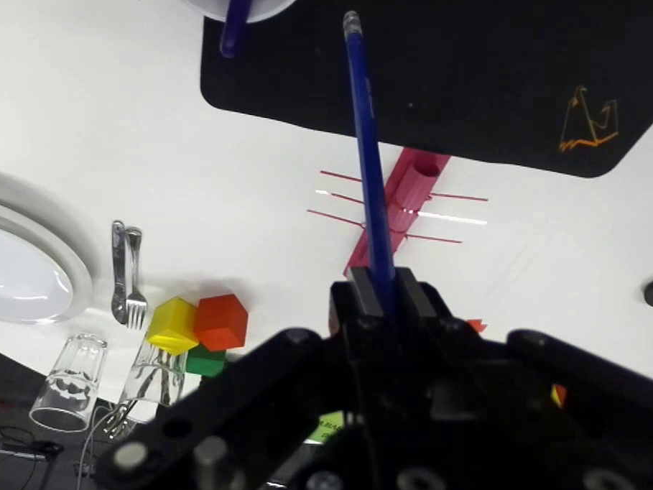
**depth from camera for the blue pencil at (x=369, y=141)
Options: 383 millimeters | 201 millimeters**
201 millimeters

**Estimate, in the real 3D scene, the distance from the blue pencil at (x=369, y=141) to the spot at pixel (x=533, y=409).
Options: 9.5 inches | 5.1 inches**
5.1 inches

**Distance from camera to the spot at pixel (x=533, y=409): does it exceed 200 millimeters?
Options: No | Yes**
No

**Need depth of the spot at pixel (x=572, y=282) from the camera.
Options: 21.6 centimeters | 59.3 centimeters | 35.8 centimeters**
59.3 centimeters

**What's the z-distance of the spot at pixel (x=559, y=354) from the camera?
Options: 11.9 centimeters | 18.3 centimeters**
11.9 centimeters

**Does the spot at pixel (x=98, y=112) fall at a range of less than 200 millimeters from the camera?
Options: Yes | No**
No

